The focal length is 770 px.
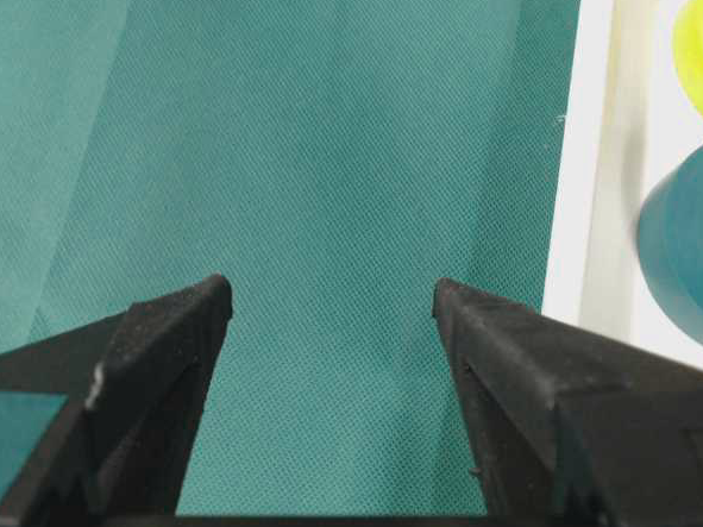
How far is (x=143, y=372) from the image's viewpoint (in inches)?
4.07

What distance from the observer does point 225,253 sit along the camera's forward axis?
0.810ft

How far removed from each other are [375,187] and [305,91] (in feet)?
0.138

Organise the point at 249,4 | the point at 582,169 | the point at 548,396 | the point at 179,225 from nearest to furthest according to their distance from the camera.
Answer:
the point at 548,396
the point at 582,169
the point at 179,225
the point at 249,4

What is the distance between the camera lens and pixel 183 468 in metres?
0.129

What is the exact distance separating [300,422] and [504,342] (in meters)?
0.130

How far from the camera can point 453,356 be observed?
0.481 ft

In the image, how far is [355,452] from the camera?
23.3 centimetres

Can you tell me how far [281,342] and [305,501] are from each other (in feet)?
0.158

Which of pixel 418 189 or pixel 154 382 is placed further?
pixel 418 189

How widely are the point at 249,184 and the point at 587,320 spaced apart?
117 millimetres

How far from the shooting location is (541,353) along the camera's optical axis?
10.5cm

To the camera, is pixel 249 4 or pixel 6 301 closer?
pixel 6 301

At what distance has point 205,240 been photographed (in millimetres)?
247

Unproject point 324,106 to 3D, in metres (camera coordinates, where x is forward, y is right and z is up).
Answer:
(0.265, -0.009, 0.054)

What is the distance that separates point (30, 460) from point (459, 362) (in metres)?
0.084

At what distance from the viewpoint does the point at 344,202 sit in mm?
255

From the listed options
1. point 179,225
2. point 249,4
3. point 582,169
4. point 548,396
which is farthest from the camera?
point 249,4

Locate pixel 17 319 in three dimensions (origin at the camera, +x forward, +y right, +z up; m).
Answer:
(0.235, -0.102, -0.017)

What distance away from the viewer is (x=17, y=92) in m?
0.256

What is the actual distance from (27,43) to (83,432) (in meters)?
0.216

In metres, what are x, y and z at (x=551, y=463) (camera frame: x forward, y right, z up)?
(0.100, 0.026, -0.026)
